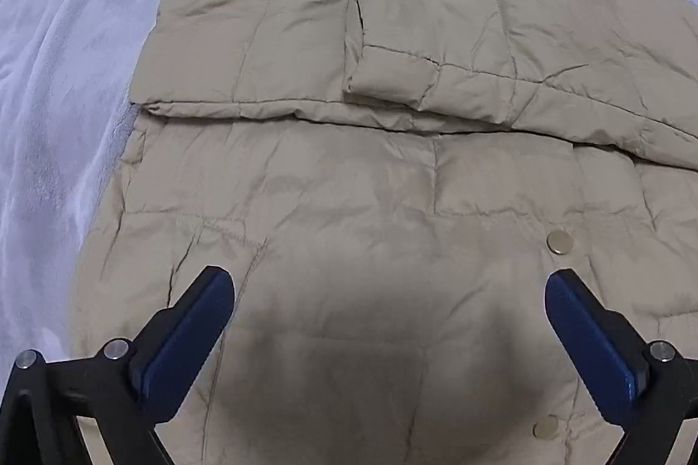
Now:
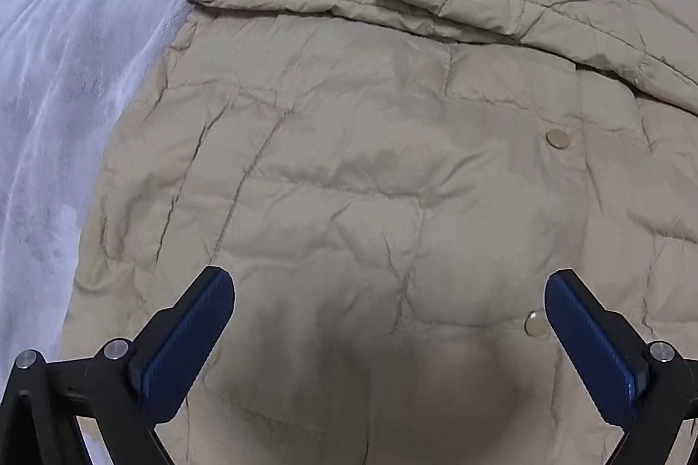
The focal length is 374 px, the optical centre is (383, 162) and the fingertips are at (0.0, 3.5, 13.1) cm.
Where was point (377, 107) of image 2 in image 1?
[362, 245]
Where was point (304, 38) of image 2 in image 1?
[266, 152]
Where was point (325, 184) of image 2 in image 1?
[314, 331]
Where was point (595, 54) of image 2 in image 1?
[594, 130]
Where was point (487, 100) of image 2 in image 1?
[481, 213]
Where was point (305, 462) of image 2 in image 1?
out of view
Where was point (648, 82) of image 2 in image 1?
[649, 149]
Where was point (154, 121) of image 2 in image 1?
[118, 260]
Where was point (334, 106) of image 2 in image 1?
[312, 243]
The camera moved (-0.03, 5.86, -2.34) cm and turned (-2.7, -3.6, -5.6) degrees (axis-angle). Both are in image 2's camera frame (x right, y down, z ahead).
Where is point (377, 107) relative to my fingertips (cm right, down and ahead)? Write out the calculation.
In image 1: (362, 245)
Lens distortion: small
Without the rotation = (362, 245) rotated by (2.7, 3.6, 5.6) degrees = (379, 225)
Shift in y = 225 - 107 = 118 px
Pixels from centre = 225 - 162 = 63 px
Depth = (focal length × move down - pixels from centre × move ahead) / shift = (374 × 5.86 - 63 × (-2.34)) / 118 = (2191.64 - (-147.42)) / 118 = 2339.06 / 118 = 19.8 cm
Right of the camera = (x - centre x) × depth / focal length = (377 - 383) × 19.8 / 374 = -0.3 cm
Down from the camera = (y - centre y) × depth / focal length = (107 - 162) × 19.8 / 374 = -2.9 cm
From the fingertips = (right, down, depth) - fingertips = (-0.3, -2.9, 19.8) - (0.0, 3.5, 13.1) = (-0.3, -6.4, 6.7) cm
Between the fingers? no
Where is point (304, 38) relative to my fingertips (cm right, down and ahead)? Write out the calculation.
In image 1: (266, 152)
Lens distortion: too large to triangulate
Depth by eye ≈ 22.3 cm
Right of the camera ≈ -5.0 cm
Down from the camera ≈ -7.8 cm
From the fingertips = (right, down, depth) - fingertips = (-5.0, -7.8, 22.3) - (0.0, 3.5, 13.1) = (-5.0, -11.3, 9.2) cm
Between the fingers? no
